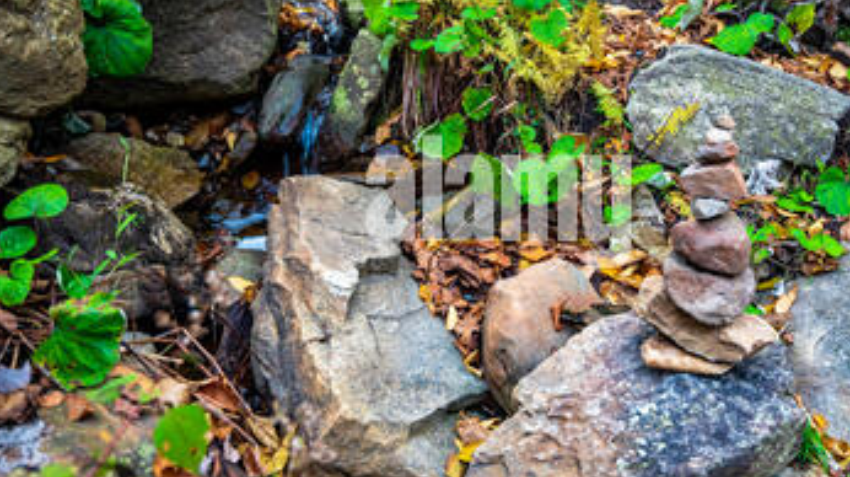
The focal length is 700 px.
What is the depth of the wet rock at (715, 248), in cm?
247.7
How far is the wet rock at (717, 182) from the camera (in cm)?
238.3
